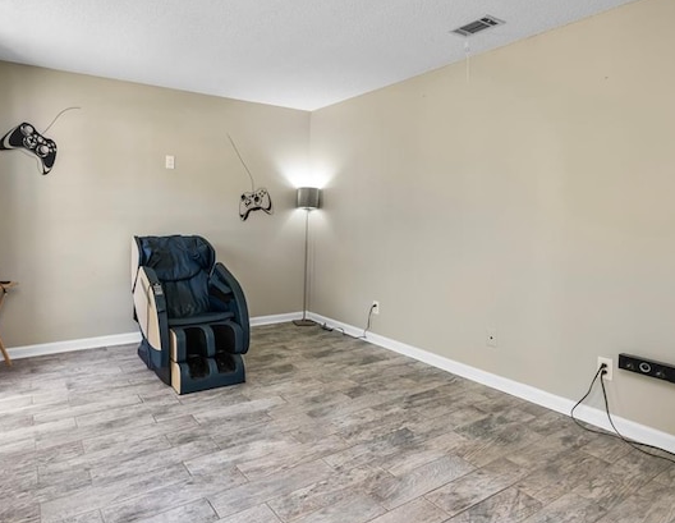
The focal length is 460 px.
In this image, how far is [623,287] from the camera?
8.33 feet

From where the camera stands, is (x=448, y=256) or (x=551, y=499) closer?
(x=551, y=499)

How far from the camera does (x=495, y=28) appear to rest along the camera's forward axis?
9.31 ft

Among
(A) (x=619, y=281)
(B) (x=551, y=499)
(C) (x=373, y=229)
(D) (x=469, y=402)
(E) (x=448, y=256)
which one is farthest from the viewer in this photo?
(C) (x=373, y=229)

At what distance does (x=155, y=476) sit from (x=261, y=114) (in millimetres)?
3797

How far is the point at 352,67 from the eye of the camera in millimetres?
3645

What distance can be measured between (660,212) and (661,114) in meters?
0.53

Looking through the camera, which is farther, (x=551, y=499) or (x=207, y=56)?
(x=207, y=56)

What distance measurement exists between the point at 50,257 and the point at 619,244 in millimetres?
4367

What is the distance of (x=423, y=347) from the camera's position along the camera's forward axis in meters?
3.93

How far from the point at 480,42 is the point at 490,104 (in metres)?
0.42

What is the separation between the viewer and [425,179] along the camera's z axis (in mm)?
3824

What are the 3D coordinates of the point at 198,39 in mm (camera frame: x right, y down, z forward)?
(-951, -1537, 3155)

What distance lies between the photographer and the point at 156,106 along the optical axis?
14.5 ft

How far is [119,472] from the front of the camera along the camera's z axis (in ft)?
7.45

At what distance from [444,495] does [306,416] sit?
1060 mm

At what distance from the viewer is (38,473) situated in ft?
7.44

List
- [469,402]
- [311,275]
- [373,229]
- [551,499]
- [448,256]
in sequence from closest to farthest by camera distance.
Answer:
[551,499], [469,402], [448,256], [373,229], [311,275]

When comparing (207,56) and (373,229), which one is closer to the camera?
(207,56)

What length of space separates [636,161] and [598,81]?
55 cm

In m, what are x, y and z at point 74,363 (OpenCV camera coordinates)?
(-2.10, 0.81, 3.86)

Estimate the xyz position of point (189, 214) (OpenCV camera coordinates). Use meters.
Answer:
(-1.47, -0.48, 4.68)

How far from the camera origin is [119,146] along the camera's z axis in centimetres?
429
